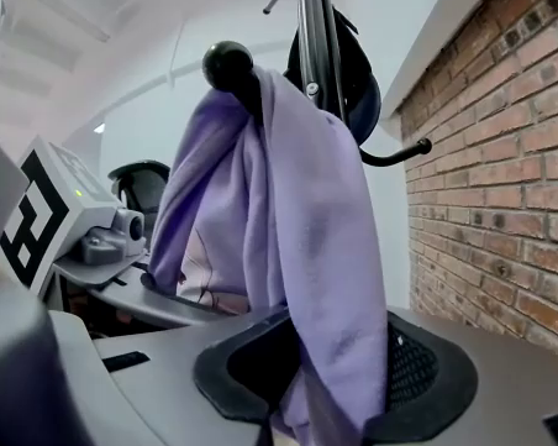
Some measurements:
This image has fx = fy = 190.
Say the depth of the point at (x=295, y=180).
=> 88 millimeters
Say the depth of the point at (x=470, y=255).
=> 355 millimeters
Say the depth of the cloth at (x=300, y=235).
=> 86 millimeters
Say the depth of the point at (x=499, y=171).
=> 228 millimeters
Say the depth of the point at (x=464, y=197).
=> 368 millimeters
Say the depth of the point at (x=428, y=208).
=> 587 millimeters
